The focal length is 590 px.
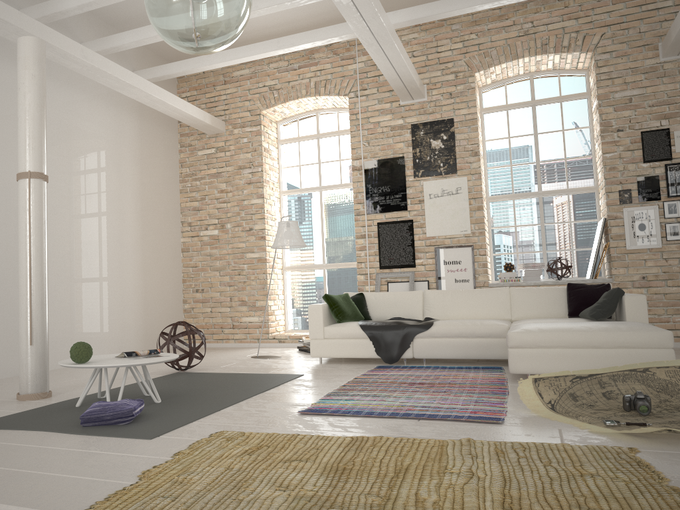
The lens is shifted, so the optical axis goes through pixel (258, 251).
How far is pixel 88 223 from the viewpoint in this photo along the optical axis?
25.8ft

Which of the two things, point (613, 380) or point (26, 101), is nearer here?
point (613, 380)

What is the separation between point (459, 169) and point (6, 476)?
23.1ft

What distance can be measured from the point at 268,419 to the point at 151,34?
18.0ft

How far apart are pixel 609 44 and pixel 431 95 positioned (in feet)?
7.23

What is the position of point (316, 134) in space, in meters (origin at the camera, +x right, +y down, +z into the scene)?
(0.96, -1.94, 9.76)

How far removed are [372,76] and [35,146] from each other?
5.39 meters

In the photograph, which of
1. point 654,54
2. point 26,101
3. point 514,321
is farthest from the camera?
point 654,54

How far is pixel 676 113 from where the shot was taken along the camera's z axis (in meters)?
7.14

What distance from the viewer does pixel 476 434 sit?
3.17 metres

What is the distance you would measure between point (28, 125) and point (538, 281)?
6.30 m

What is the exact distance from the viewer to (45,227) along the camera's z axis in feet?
16.7

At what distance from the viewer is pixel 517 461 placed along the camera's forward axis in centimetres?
265

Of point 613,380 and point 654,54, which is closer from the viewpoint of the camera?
point 613,380

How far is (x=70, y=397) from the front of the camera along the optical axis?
4.96 metres

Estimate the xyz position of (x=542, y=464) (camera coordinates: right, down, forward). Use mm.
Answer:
(1234, 924, 2574)

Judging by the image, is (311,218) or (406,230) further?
(311,218)

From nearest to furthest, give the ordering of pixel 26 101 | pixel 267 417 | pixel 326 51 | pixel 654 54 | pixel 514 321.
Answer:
pixel 267 417 → pixel 26 101 → pixel 514 321 → pixel 654 54 → pixel 326 51

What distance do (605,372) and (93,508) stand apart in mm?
3342

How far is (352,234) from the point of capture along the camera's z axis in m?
9.43

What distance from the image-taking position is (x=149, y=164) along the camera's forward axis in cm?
925

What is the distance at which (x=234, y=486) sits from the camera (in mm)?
2441

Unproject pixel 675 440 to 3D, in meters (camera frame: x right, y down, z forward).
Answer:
(2.04, 0.93, 2.91)
